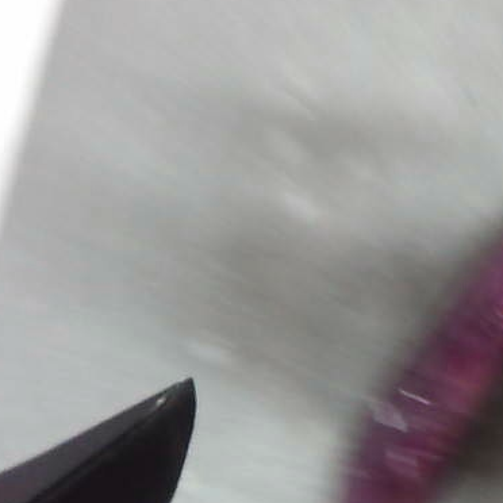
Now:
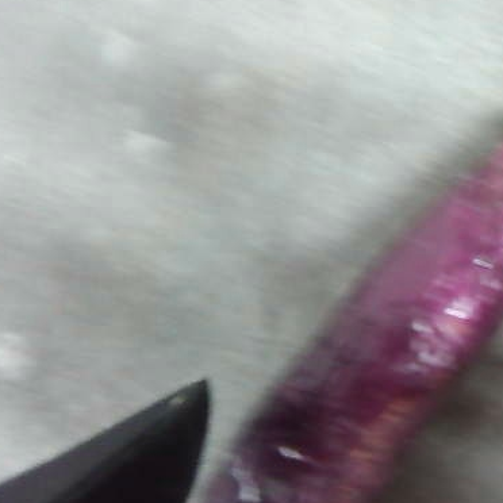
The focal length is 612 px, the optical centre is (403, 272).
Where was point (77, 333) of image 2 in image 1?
[262, 330]
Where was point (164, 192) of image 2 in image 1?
[320, 235]
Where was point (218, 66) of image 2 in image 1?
[355, 151]
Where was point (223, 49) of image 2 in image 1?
[359, 140]
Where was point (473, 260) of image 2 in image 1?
out of view
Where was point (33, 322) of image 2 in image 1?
[232, 323]
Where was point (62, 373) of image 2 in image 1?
[252, 357]
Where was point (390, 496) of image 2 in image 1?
[474, 436]
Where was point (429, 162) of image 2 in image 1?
[497, 213]
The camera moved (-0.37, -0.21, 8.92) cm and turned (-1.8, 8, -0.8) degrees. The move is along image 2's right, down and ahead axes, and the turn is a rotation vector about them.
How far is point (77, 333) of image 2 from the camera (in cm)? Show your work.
Match in image 1: (262, 330)
Lens distortion: small
With the camera's turn undone = (262, 330) rotated by (1.8, -8, 0.8) degrees = (168, 310)
Parallax in x = 168 - 77 = 91 px
Pixels from centre = 168 - 403 = -235 px
Depth = (focal length · move right - pixels from centre · move ahead) / parallax = (612 · (-0.37) - (-235) · 8.92) / 91 = (-226.44 - (-2096.2)) / 91 = 1869.76 / 91 = 20.5 cm
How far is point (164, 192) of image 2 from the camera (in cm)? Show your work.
Match in image 1: (320, 235)
Lens distortion: small
With the camera's turn undone = (320, 235) rotated by (1.8, -8, 0.8) degrees = (231, 212)
Parallax in x = 231 - 164 = 67 px
Pixels from centre = 231 - 403 = -172 px
Depth = (focal length · move right - pixels from centre · move ahead) / parallax = (612 · (-0.37) - (-172) · 8.92) / 67 = (-226.44 - (-1534.24)) / 67 = 1307.8 / 67 = 19.5 cm
